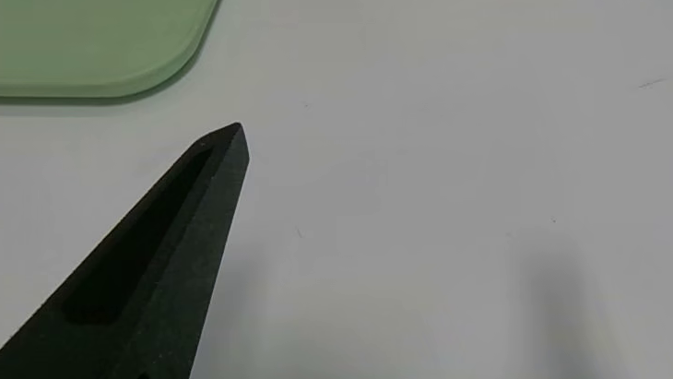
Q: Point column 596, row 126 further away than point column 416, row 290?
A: Yes.
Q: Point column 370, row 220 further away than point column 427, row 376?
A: Yes.
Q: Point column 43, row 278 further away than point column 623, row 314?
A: Yes.
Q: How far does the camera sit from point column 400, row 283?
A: Estimated at 19.1 centimetres.
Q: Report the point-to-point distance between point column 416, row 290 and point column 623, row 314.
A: Best guess: 6.4 centimetres.
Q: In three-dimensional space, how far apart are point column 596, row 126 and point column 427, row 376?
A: I get 12.0 centimetres.
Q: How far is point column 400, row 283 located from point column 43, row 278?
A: ~11.4 centimetres
